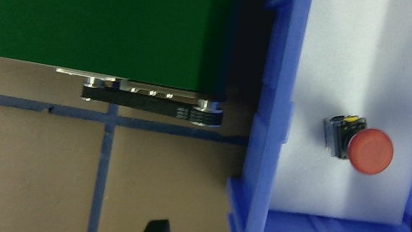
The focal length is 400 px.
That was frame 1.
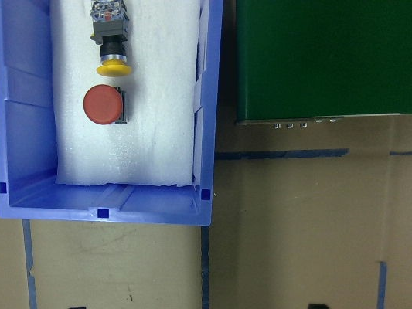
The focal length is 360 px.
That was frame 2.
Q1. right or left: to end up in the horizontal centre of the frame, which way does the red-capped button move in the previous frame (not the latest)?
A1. left

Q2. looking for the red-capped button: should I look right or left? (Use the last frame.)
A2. left

